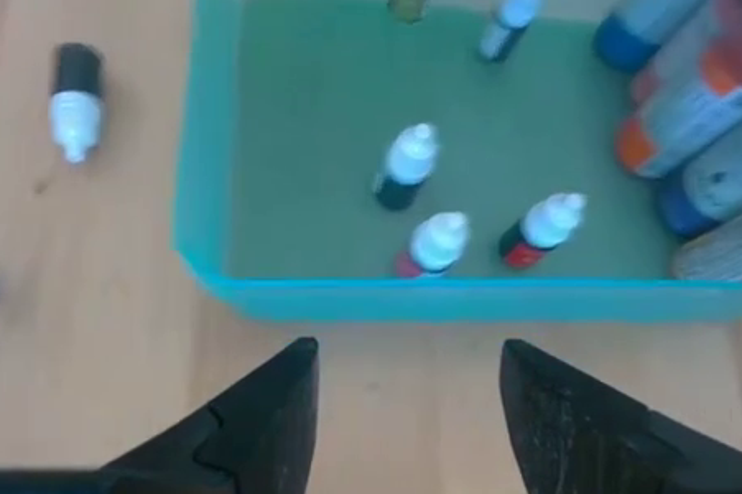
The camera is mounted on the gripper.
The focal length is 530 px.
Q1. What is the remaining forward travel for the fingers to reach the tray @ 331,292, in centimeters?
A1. 5 centimeters

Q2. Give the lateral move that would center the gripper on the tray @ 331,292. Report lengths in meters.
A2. 0.02 meters to the left

